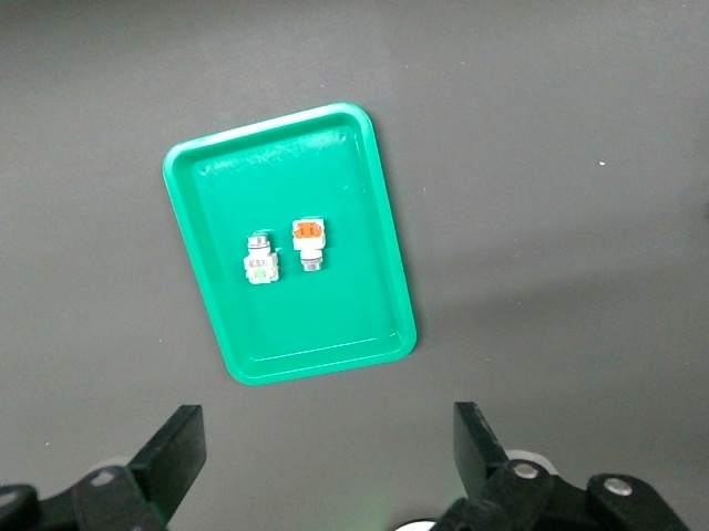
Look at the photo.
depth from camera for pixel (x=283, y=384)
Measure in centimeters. 61.9 cm.
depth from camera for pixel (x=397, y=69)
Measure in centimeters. 50.3 cm.
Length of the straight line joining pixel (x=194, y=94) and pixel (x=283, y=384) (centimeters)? 40.4 cm.
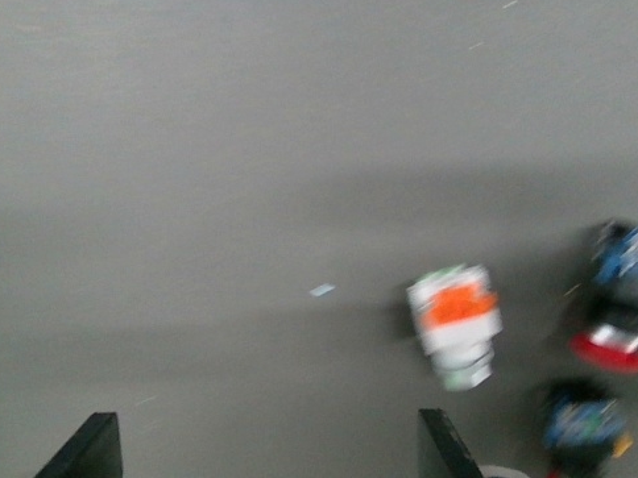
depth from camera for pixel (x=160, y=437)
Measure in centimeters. 32.4 cm.
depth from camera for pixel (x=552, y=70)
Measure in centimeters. 26.7 cm.
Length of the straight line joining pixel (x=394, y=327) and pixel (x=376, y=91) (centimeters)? 13.5 cm.
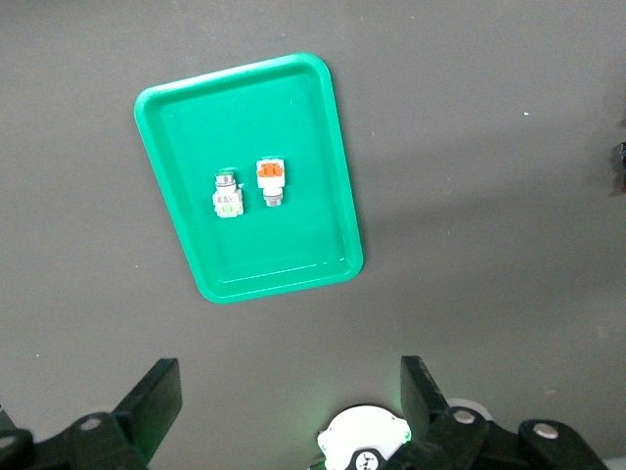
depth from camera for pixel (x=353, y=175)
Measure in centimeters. 55.8 cm.
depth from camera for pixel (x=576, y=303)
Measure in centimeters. 64.3 cm.
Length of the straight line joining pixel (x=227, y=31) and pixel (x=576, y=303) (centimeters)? 69.3 cm.
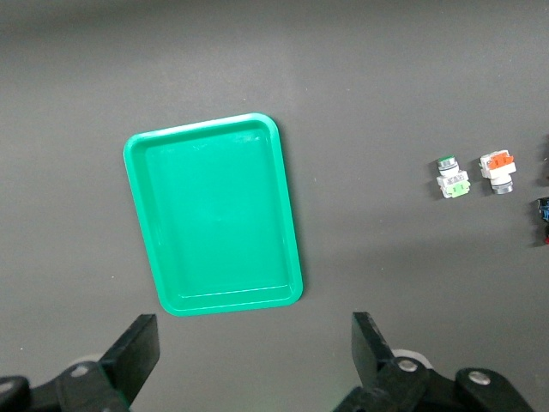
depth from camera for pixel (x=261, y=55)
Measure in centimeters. 52.6 cm.
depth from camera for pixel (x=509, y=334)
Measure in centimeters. 58.4 cm.
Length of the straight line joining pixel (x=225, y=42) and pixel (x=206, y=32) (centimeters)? 3.4 cm.
